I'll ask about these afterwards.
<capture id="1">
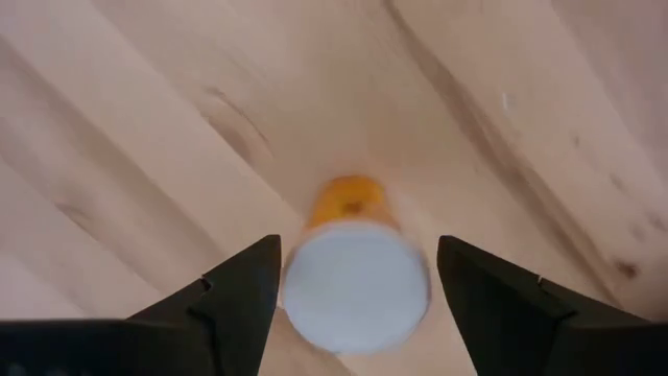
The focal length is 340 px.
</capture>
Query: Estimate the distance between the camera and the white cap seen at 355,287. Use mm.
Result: 97 mm
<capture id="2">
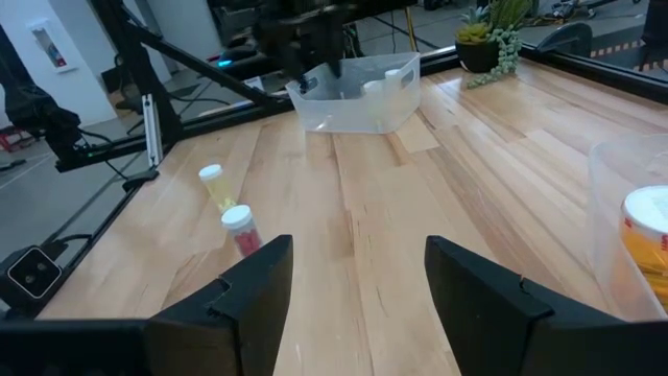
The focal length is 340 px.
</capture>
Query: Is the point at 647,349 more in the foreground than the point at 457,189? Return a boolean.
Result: true
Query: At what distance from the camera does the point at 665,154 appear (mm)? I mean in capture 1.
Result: 144 mm
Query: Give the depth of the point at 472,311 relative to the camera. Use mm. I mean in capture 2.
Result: 78 mm
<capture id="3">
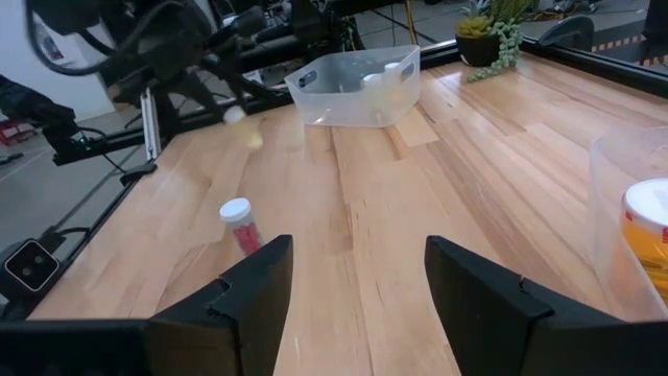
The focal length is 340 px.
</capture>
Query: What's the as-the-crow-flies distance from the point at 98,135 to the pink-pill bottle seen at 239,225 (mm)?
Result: 670 mm
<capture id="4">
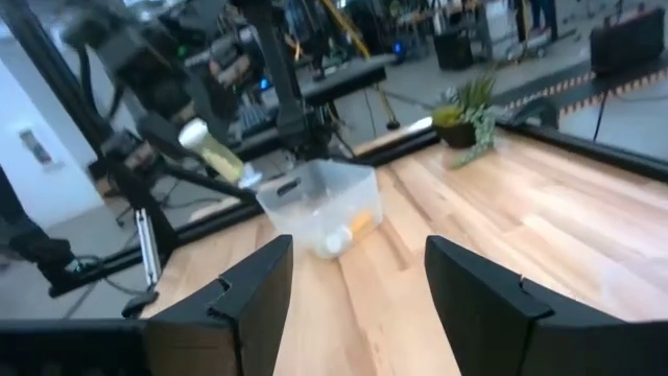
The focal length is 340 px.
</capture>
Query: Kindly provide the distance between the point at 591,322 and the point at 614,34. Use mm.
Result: 3524 mm
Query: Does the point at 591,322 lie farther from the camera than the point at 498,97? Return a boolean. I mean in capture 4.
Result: false
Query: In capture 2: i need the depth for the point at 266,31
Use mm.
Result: 379 mm
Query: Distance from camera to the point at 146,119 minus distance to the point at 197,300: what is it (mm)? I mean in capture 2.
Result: 597 mm
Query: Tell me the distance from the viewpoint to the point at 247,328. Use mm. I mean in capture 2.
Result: 63 mm
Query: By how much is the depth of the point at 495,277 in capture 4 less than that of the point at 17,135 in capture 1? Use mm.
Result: 88 mm
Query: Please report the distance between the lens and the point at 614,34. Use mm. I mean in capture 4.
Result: 2581 mm
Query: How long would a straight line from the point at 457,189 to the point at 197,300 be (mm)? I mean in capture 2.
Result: 325 mm
